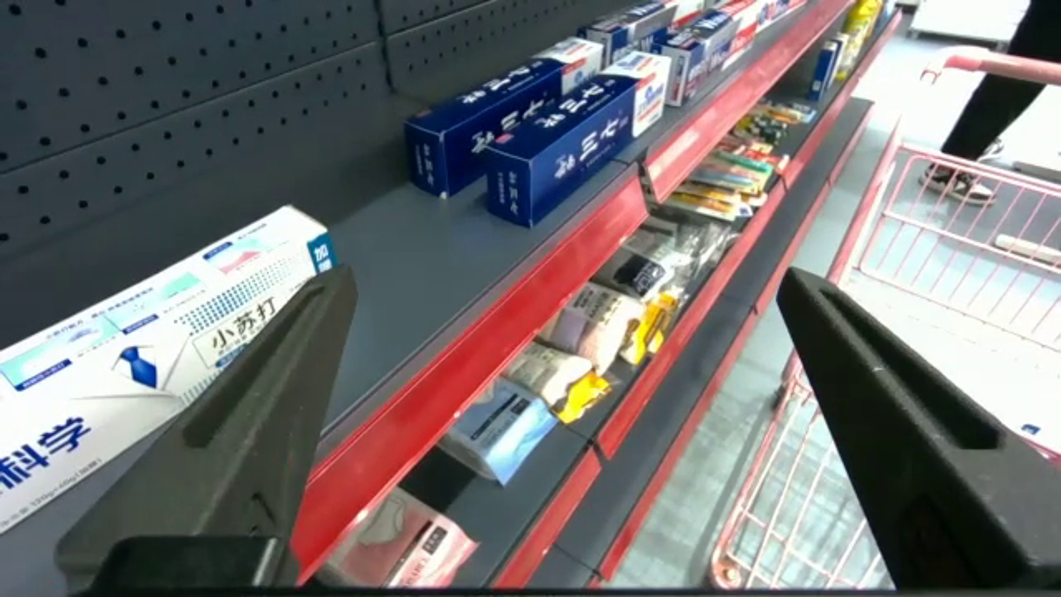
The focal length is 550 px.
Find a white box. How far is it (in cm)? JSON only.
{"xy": [647, 67], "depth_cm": 47.0}
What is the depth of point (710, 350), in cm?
139.3
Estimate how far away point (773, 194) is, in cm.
121.3
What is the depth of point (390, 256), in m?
0.37
